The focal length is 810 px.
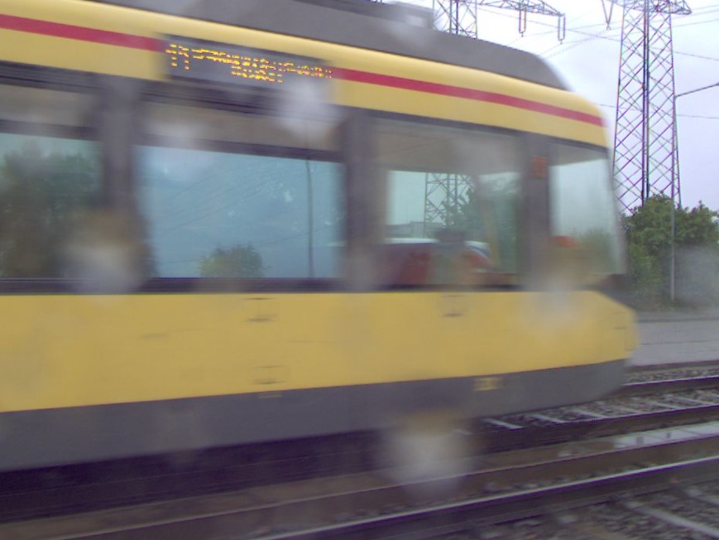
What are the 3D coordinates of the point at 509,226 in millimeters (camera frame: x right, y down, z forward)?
(1208, -341, 6748)

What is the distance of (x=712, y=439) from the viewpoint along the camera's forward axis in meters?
7.61

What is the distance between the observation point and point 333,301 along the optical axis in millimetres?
5744

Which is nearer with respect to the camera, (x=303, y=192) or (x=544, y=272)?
(x=303, y=192)

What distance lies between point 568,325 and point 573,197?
1.05 meters

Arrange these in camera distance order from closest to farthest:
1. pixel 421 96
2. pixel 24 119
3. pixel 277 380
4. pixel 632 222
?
pixel 277 380 < pixel 421 96 < pixel 24 119 < pixel 632 222

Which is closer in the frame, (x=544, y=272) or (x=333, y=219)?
(x=333, y=219)

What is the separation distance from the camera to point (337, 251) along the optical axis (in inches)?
231

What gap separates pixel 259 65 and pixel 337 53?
71 centimetres

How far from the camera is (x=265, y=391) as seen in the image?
5448mm

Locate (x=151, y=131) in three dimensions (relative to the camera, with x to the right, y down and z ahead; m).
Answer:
(-1.92, -1.23, 7.35)

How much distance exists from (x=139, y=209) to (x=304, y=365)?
109 inches

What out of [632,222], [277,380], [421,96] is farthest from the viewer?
[632,222]

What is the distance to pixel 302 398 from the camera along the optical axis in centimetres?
560

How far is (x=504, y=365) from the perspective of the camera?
670 cm

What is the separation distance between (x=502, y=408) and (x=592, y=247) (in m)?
1.79

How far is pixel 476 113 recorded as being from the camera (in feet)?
21.7

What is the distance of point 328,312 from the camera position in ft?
18.8

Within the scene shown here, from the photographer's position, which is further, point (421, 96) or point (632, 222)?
point (632, 222)

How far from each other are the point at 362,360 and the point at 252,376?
903 millimetres

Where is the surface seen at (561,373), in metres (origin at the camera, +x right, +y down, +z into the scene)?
(1.71, 0.85, 7.11)

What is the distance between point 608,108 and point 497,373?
104 inches

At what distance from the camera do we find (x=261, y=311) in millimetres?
5413
